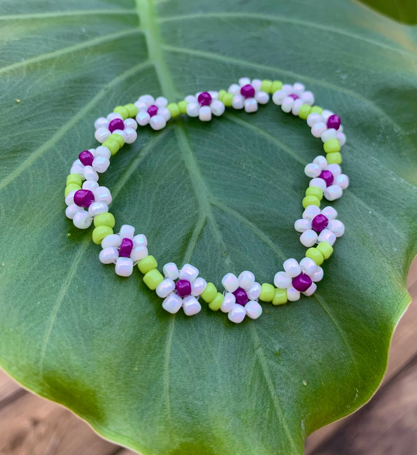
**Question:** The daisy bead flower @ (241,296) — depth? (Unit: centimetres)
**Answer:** It's about 11.1 centimetres away.

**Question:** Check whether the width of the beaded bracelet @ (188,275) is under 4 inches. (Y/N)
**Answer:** Y.

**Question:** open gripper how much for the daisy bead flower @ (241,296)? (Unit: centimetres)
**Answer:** 1.0 centimetres, roughly.

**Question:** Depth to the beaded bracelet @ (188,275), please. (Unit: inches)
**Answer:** 4.3 inches, roughly.

